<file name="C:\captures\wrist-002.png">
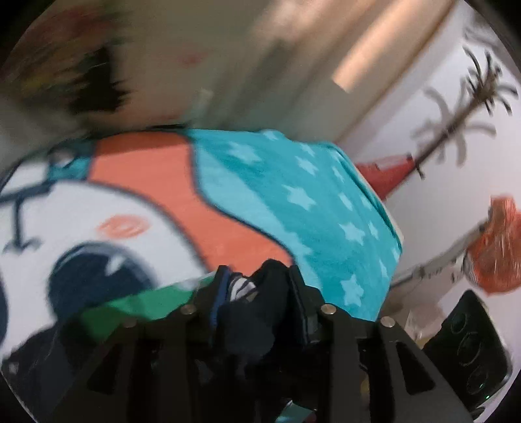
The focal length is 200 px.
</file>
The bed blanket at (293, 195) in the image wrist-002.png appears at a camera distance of 30 cm.
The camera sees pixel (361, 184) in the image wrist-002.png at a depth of 52 cm.
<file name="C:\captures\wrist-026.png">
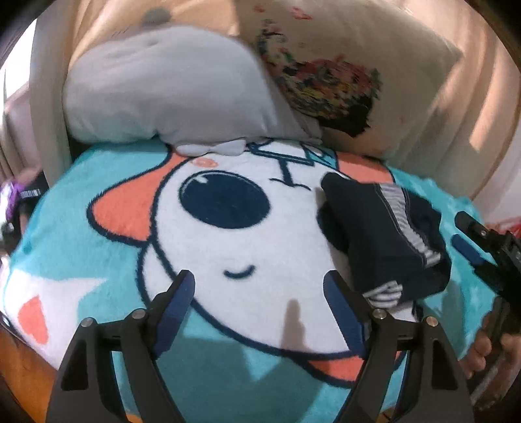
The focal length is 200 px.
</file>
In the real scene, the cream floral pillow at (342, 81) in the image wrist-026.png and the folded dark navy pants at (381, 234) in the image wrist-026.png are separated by 21 cm, point to point.
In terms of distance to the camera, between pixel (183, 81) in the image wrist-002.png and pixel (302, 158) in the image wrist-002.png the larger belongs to pixel (302, 158) in the image wrist-002.png.
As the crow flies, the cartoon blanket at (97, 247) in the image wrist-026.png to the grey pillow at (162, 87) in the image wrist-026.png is 19 cm.
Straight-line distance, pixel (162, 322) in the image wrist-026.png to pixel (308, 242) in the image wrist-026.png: 15 cm.
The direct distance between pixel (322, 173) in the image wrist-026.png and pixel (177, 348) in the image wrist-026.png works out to 28 cm.
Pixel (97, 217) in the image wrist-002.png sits 13 cm from the camera.
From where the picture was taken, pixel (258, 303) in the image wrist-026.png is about 15 cm away.
